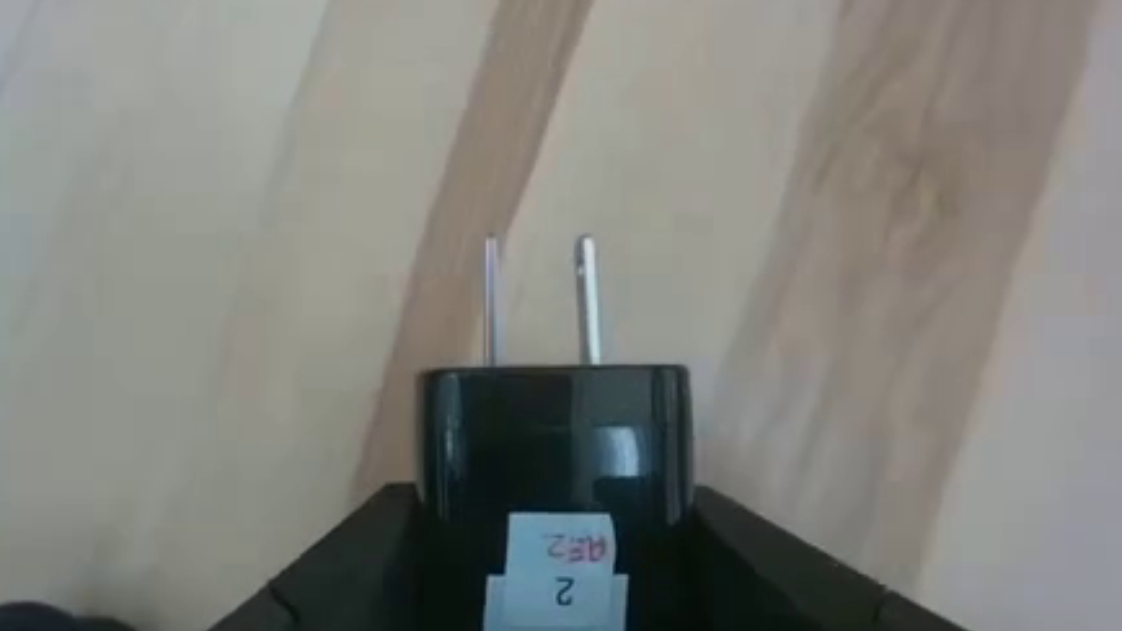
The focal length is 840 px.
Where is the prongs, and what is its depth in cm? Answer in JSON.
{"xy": [588, 303], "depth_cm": 14.6}
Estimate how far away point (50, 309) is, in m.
0.140
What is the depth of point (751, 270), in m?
0.149
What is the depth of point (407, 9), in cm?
14.7
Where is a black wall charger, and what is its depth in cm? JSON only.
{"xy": [557, 510], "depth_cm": 9.3}
